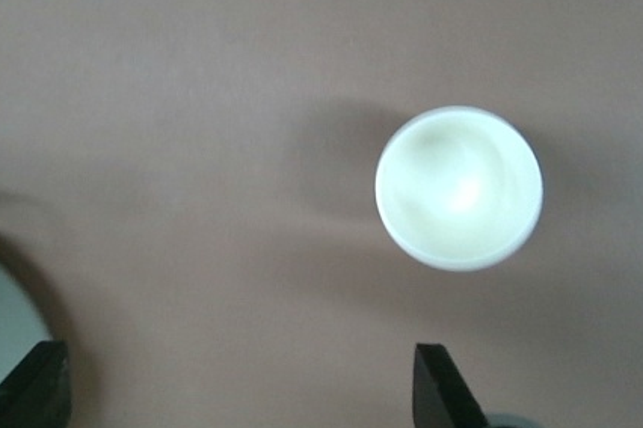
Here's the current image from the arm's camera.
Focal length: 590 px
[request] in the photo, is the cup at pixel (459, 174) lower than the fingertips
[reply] No.
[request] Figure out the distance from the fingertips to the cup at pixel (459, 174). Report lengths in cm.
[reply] That's about 22.8 cm.
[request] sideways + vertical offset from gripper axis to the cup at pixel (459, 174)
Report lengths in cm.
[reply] You'd move 11.9 cm to the right and 3.4 cm up.
